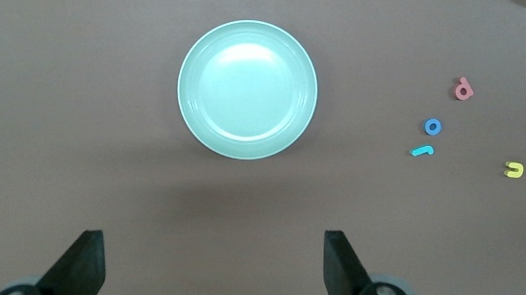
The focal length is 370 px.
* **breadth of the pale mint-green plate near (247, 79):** 19.6 centimetres
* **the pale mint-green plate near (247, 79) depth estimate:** 54.6 centimetres
